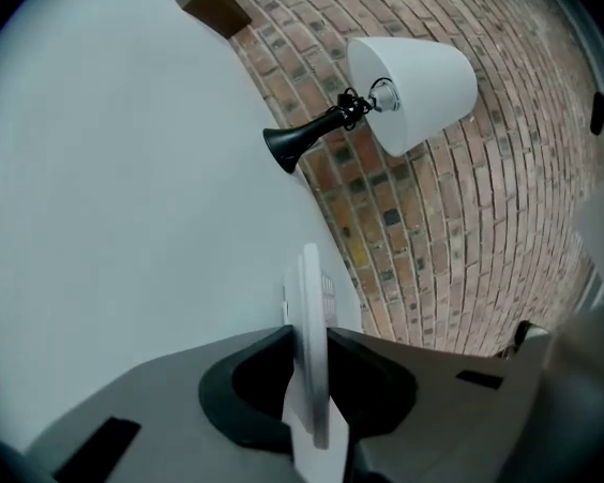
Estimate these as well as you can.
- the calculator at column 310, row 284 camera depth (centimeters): 9
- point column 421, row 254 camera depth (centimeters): 41
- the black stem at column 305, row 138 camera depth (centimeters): 26
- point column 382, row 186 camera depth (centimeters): 37
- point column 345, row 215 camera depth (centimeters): 42
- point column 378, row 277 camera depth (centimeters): 47
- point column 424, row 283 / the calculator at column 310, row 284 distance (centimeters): 54
